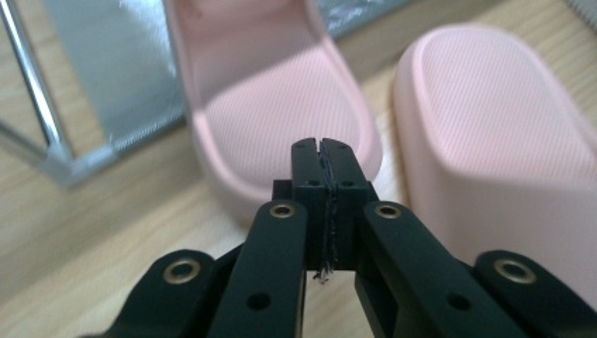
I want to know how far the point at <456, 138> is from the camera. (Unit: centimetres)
15.3
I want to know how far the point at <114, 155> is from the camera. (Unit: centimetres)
18.3
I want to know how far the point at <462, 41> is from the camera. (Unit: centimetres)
18.2
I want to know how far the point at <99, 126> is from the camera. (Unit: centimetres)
19.5
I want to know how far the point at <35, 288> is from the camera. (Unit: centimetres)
15.3
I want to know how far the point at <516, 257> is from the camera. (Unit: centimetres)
6.2
